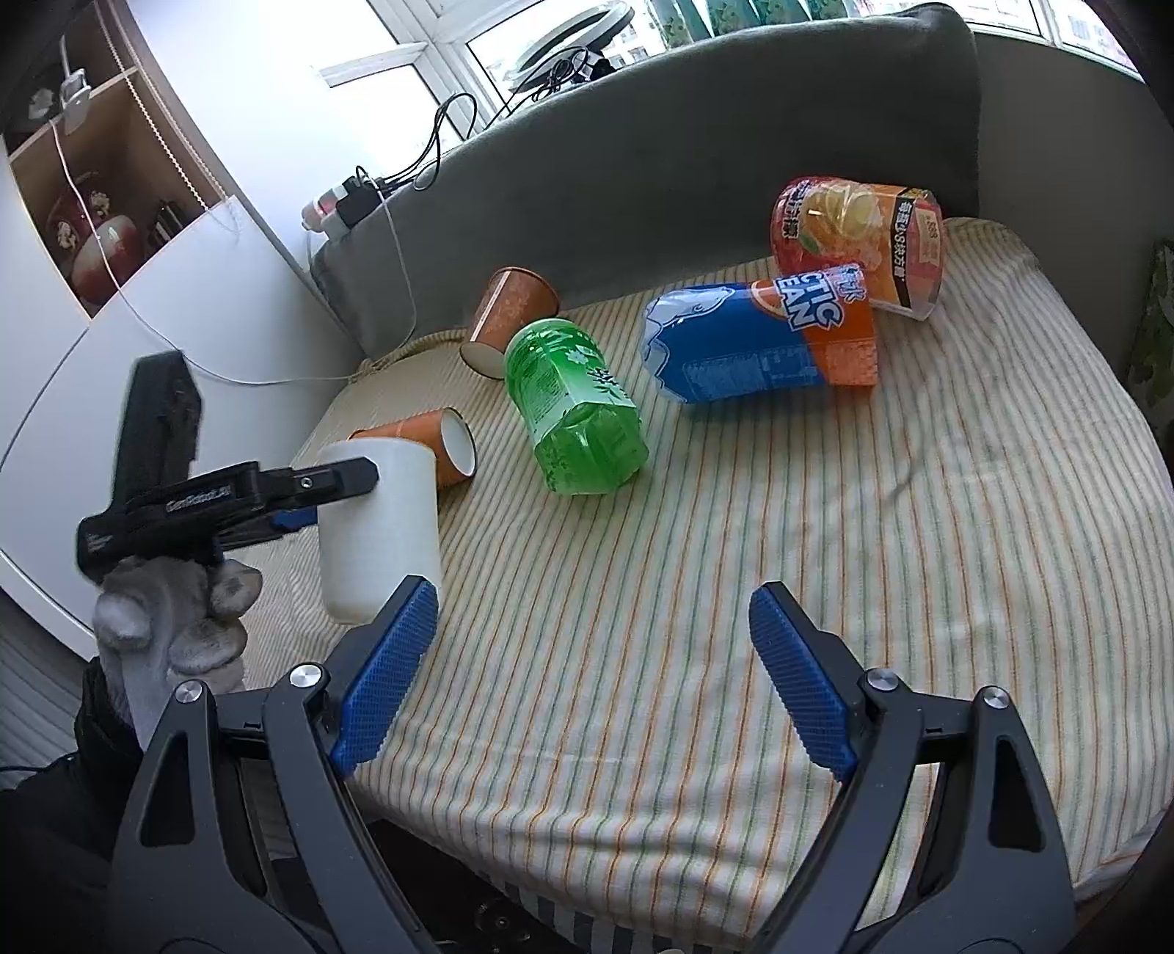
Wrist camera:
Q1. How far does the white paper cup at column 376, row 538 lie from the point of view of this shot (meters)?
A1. 0.205

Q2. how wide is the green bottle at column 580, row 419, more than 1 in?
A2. Yes.

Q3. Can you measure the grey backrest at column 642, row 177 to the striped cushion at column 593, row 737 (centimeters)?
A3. 42.7

